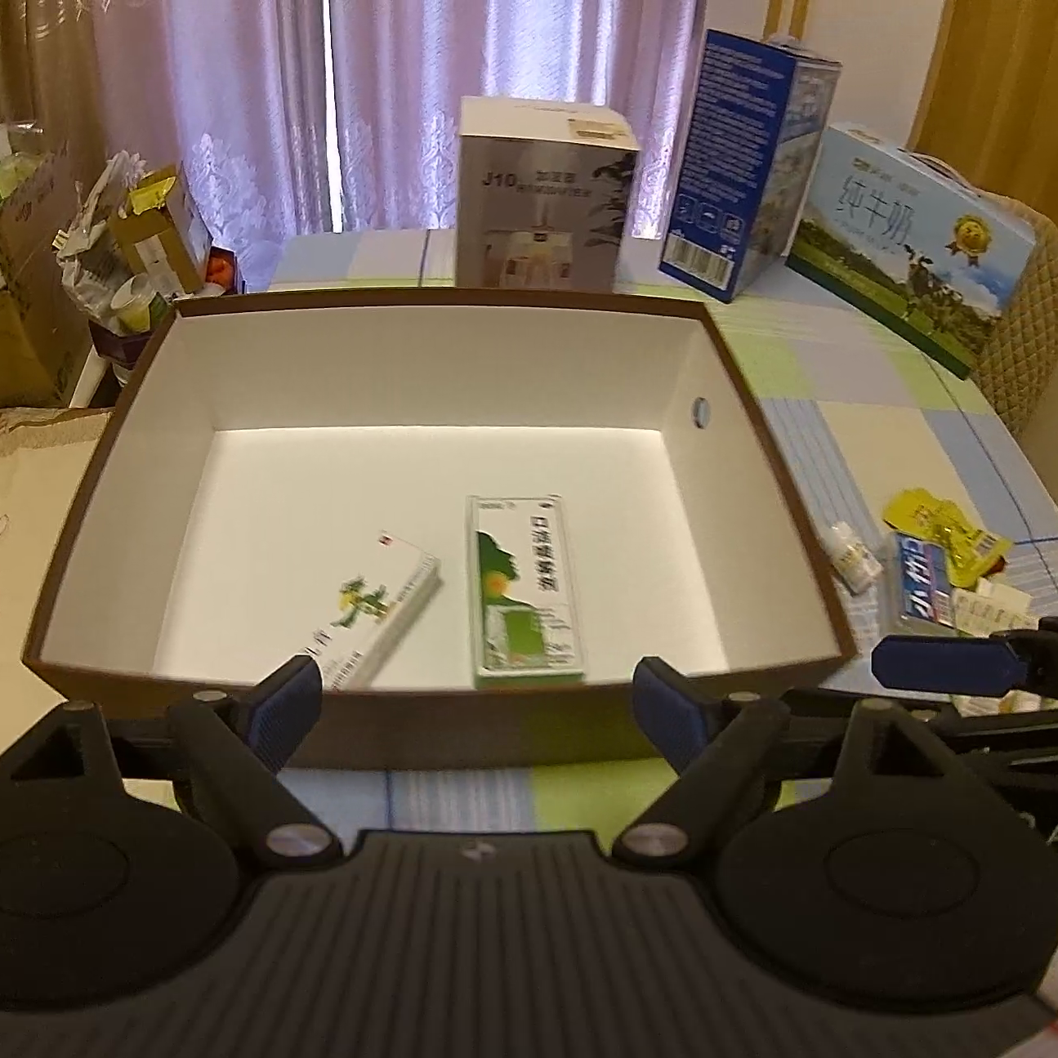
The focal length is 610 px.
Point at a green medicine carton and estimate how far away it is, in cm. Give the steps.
Position in the image: (523, 589)
Opposite edges: (479, 590), (569, 585)
Span in the image = sqrt((569 - 479)^2 + (590 - 585)^2) = 90 px
True span: about 4.6 cm
Depth = focal length * true span / span in the image = 610 * 4.6 / 90 = 31.2 cm
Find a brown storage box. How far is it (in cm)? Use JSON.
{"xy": [739, 383], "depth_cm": 29.5}
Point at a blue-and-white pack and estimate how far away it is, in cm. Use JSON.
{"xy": [923, 585], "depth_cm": 31.8}
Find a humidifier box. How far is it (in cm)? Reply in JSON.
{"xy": [542, 208], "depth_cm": 39.3}
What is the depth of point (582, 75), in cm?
106.8
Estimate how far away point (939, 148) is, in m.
0.484
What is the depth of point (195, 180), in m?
1.185
